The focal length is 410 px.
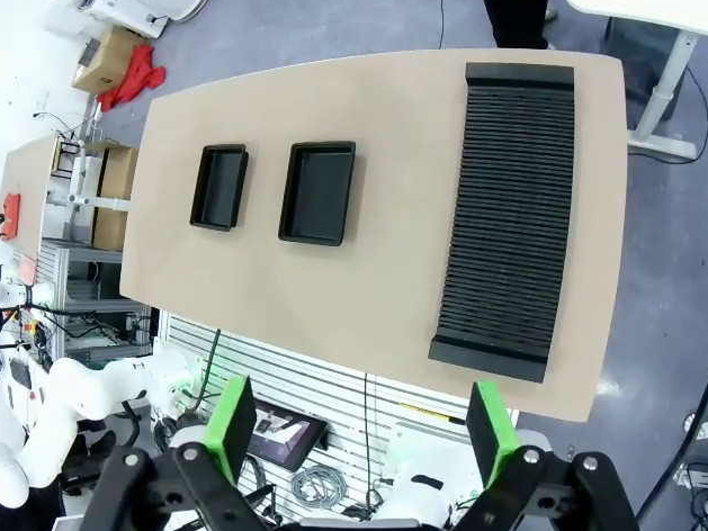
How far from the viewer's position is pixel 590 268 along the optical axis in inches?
20.87

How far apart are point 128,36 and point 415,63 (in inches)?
114.81

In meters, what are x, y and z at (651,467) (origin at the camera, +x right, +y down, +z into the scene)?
(1.170, 0.785, 1.115)

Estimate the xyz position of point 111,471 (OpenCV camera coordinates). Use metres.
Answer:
(-0.060, 0.051, 0.077)

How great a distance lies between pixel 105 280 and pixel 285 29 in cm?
190.2

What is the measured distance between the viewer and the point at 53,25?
216.2cm

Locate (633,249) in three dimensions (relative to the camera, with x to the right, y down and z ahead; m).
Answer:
(1.022, -0.066, 1.221)

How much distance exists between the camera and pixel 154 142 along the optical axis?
101.4cm

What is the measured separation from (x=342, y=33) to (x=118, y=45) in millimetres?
1904

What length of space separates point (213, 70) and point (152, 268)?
1.719 metres

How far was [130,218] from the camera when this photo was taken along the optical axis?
3.440 ft

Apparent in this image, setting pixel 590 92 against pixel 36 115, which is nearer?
pixel 590 92

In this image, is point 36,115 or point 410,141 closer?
point 410,141

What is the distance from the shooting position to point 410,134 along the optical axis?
675 millimetres

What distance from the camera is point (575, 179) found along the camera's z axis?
0.544 metres

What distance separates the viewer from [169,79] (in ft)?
7.764

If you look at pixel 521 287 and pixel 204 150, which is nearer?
pixel 521 287

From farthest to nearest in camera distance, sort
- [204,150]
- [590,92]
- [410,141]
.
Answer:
1. [204,150]
2. [410,141]
3. [590,92]

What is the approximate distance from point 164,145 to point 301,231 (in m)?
0.542

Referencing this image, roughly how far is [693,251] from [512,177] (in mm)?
1155

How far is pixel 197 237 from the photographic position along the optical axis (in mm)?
901

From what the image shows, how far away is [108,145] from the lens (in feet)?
6.384

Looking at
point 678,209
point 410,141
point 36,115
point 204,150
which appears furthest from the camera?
point 36,115
